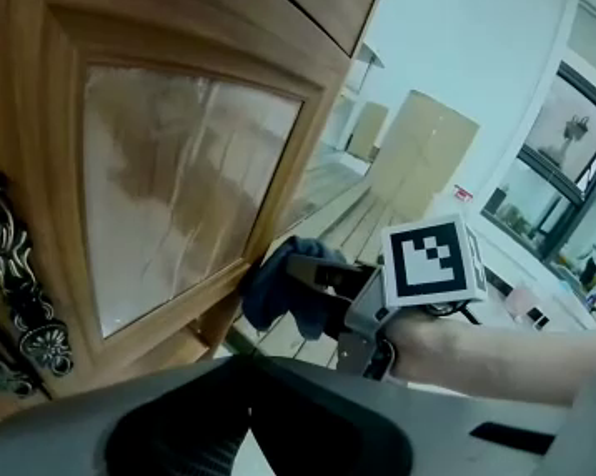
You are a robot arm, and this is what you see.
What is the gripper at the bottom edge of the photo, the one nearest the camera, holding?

Nothing visible

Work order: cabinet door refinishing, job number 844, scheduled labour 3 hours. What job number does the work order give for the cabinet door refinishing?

The job number is 844.

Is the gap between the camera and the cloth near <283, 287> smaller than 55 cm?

Yes

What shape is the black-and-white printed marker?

Square

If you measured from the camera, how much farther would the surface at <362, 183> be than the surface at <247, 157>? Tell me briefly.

The surface at <362, 183> is farther from the camera than the surface at <247, 157> by 180.6 cm.

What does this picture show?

A wrist-camera view of a room where a hand-held gripper with a black-and-white marker holds a dark blue cloth against a wooden cabinet door with a panel.

